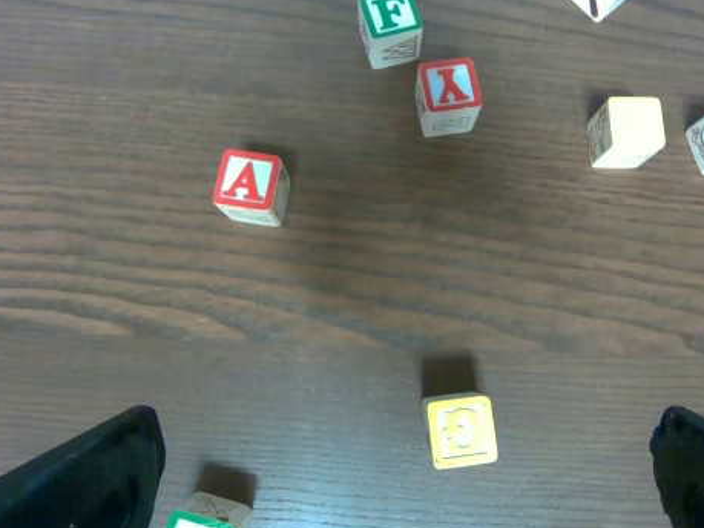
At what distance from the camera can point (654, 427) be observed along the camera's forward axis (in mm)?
251

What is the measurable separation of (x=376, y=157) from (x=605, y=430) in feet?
0.641

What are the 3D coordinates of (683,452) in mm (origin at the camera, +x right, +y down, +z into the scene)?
(56, 32, 78)

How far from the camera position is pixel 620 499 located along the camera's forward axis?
0.805 ft

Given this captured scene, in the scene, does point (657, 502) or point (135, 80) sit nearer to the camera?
point (657, 502)

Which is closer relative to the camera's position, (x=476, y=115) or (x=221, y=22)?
(x=476, y=115)

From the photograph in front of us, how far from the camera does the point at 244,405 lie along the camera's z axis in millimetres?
265

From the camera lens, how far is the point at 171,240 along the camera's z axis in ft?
0.933

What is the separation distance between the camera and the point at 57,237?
28.8 cm

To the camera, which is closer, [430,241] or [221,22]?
[430,241]

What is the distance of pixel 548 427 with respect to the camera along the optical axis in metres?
0.254

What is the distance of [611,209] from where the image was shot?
0.275 meters

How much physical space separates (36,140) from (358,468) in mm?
256

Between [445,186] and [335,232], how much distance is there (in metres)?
0.068

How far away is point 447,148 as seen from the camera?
0.287 meters

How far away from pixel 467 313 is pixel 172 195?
0.579ft

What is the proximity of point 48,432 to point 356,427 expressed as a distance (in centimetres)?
15.6

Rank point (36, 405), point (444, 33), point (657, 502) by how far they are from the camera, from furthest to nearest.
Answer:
point (444, 33) → point (36, 405) → point (657, 502)

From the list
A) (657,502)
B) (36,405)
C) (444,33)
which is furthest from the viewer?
(444,33)

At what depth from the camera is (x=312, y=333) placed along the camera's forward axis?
0.887 ft

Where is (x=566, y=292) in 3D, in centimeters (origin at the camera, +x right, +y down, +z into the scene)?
(12.0, 1.6, 26.7)

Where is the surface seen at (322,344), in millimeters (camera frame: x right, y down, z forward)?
(-15, 43, 269)

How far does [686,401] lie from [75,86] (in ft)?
1.275
